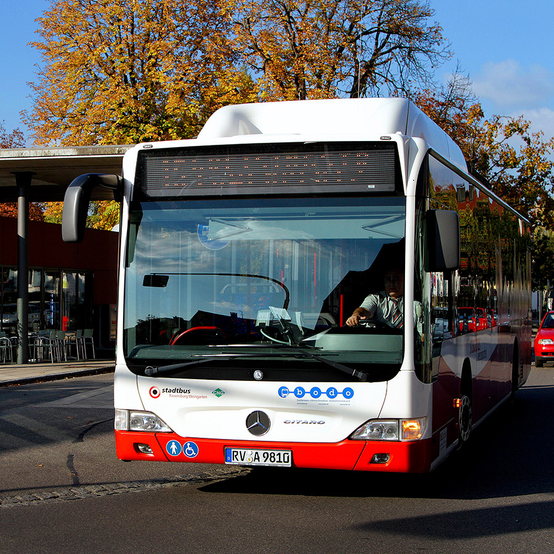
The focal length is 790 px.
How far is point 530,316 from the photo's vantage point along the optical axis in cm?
1547

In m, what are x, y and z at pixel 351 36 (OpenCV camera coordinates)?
(3.00, -9.65, 31.58)

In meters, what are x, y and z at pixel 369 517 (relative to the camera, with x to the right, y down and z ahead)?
(0.69, 1.80, 5.87)

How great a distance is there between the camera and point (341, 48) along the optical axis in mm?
31250

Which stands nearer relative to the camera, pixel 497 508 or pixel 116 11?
pixel 497 508

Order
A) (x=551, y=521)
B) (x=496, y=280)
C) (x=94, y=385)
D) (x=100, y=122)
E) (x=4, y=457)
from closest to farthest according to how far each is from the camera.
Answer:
(x=551, y=521) → (x=4, y=457) → (x=496, y=280) → (x=94, y=385) → (x=100, y=122)

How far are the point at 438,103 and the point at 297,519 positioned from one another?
29.8m

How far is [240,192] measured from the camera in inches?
248

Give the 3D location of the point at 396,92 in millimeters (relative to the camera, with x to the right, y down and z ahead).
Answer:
(4827, -7497, 31891)

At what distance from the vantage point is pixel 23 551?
16.4 feet

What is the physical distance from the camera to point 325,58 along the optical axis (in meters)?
29.3

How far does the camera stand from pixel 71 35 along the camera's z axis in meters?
28.2

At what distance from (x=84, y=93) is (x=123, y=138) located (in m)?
2.78

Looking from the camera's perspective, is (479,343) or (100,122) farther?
(100,122)

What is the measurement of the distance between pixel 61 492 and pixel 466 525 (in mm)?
3441

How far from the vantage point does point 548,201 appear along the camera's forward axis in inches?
1406

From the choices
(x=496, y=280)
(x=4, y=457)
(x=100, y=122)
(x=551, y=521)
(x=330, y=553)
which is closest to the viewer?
(x=330, y=553)

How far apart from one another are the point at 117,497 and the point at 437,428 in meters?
2.72

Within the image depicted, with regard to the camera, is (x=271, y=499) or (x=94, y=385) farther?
(x=94, y=385)

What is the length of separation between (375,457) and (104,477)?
289 cm

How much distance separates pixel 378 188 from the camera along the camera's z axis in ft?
20.1

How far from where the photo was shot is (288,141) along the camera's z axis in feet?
20.6

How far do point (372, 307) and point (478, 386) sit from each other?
3208 millimetres
